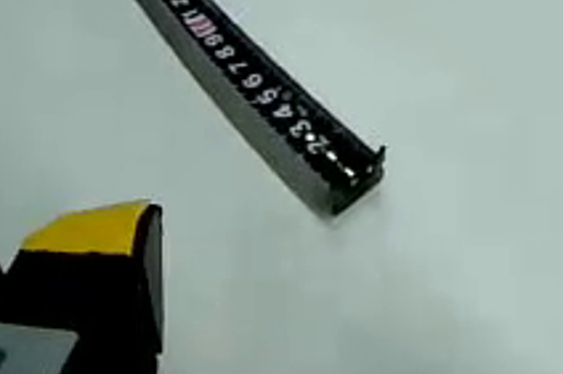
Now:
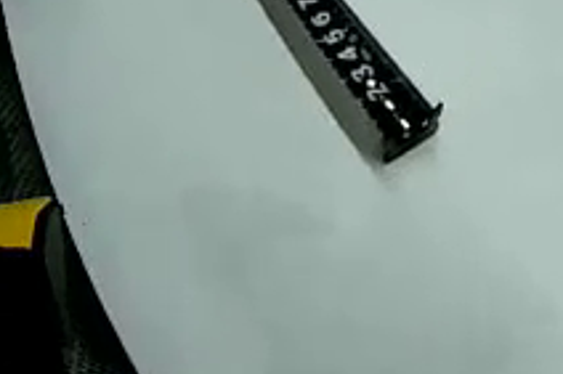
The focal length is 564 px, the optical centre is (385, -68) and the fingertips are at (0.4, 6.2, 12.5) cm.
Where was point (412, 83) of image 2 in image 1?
[352, 132]
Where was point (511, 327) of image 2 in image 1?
[468, 360]
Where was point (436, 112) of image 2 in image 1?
[380, 157]
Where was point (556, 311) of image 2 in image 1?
[509, 340]
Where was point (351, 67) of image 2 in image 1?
[289, 124]
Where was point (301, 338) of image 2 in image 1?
out of view
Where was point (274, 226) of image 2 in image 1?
[229, 287]
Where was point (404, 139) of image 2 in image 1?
[352, 187]
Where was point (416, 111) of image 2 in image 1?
[359, 159]
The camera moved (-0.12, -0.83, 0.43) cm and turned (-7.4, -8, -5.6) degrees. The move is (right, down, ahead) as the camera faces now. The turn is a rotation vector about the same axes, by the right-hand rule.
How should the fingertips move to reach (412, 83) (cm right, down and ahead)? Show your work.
Match in image 1: (352, 132)
Lens distortion: too large to triangulate
Depth by eye ≈ 20.3 cm
Right of the camera ≈ 1.0 cm
Down from the camera ≈ 5.6 cm
Offset = (right, down, depth) - fingertips = (1.0, 5.6, 20.3) - (0.4, 6.2, 12.5) = (0.6, -0.6, 7.8) cm
Between the fingers? no
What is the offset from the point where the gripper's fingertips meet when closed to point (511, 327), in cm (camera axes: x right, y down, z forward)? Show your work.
Match in image 1: (468, 360)
Lens distortion: too large to triangulate
Depth by eye ≈ 15.4 cm
Right of the camera ≈ 4.3 cm
Down from the camera ≈ 13.4 cm
Offset = (right, down, depth) - fingertips = (4.3, 13.4, 15.4) - (0.4, 6.2, 12.5) = (3.9, 7.2, 2.9) cm
Between the fingers? no
